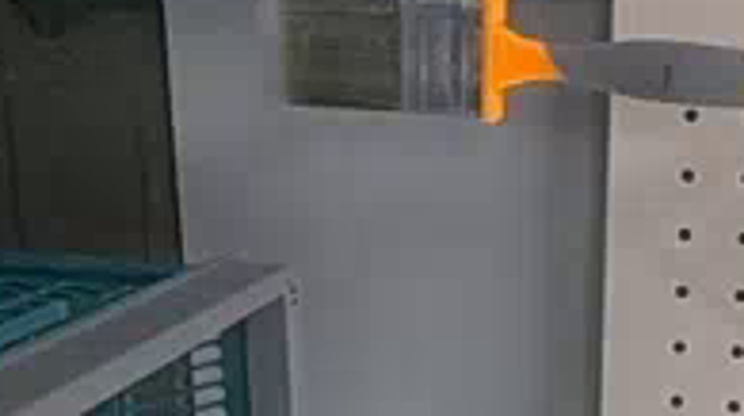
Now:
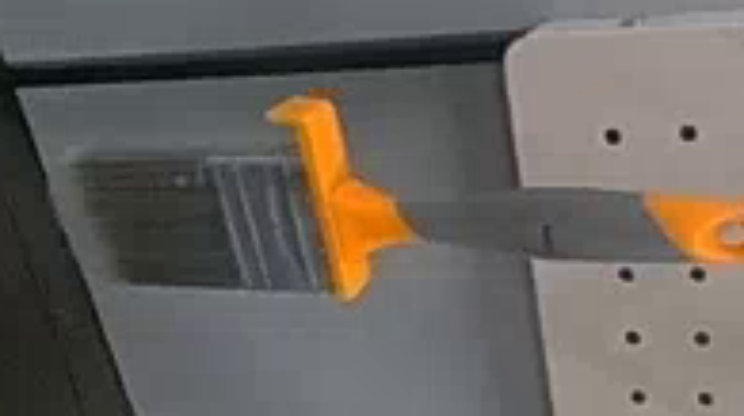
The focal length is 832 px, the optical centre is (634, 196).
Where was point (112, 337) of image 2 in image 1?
[185, 231]
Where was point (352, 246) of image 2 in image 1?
[504, 76]
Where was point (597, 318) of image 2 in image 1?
[656, 215]
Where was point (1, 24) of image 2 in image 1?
out of view
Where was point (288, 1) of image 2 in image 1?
out of view
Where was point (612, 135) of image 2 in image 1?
hidden
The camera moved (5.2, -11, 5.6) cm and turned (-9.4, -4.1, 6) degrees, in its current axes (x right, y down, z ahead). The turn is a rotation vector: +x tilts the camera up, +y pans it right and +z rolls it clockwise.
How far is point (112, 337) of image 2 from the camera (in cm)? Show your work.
Same point in image 1: (185, 231)
Lens distortion: small
Without the rotation = (185, 231) rotated by (9.4, 4.1, -6) degrees = (257, 138)
Parallax in y = 138 - 337 = -199 px
Pixels from centre = 138 - 196 = -58 px
Depth = (focal length × move down - pixels from centre × move ahead) / parallax = (832 × (-11) - (-58) × 5.6) / (-199) = (-9152 - (-324.8)) / (-199) = -8827.2 / (-199) = 44.4 cm
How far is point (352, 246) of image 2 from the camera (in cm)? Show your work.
Same point in image 1: (504, 76)
Lens distortion: small
Without the rotation = (504, 76) rotated by (9.4, 4.1, -6) degrees = (541, -54)
Parallax in y = -54 - 246 = -300 px
Pixels from centre = -54 - 196 = -250 px
Depth = (focal length × move down - pixels from centre × move ahead) / parallax = (832 × (-11) - (-250) × 5.6) / (-300) = (-9152 - (-1400)) / (-300) = -7752 / (-300) = 25.8 cm
